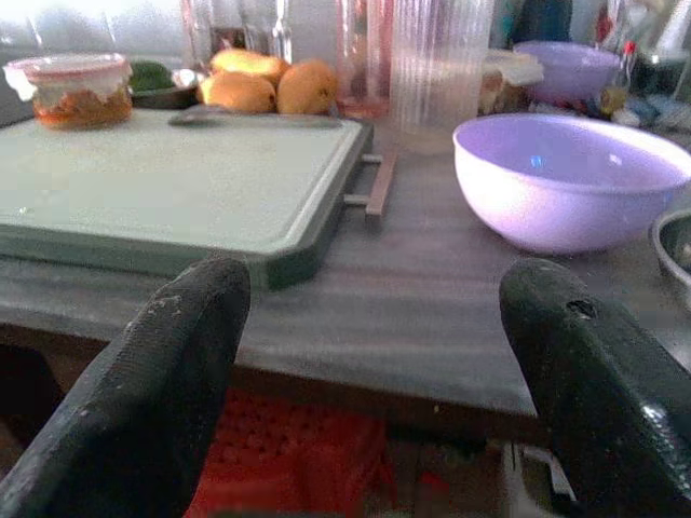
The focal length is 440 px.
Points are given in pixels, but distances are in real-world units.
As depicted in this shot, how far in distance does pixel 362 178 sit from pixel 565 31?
50.5 cm

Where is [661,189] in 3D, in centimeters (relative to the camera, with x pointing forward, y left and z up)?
(21.8, -15.7, 3.4)

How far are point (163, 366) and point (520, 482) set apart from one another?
2.513 ft

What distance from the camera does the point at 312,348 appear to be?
0.715 ft

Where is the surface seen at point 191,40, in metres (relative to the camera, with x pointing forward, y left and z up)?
(0.728, 0.255, 0.361)

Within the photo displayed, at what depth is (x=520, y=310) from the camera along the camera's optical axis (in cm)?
8.8

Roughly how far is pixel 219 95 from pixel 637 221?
43.7 cm

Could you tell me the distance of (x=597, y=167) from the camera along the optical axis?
0.309 m

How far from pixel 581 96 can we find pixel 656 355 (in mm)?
599

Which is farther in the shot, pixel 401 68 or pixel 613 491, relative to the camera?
pixel 401 68

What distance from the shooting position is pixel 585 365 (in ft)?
0.218

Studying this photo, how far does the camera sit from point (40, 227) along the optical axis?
0.271 meters

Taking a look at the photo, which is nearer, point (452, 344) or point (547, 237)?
point (452, 344)

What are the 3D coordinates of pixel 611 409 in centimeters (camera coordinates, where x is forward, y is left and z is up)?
(6.1, -3.7, -2.1)

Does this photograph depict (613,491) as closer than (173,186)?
Yes

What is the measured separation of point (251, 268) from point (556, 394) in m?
0.191

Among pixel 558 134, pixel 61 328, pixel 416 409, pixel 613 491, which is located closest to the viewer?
pixel 613 491

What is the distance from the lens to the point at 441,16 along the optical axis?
0.375 meters

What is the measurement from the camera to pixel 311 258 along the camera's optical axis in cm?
25.9

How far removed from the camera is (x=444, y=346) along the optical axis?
216 millimetres

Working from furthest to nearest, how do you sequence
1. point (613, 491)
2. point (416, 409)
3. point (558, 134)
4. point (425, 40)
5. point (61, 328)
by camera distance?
point (425, 40) > point (558, 134) > point (61, 328) > point (416, 409) > point (613, 491)

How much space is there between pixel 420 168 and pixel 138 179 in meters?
0.238

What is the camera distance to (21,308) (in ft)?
0.805
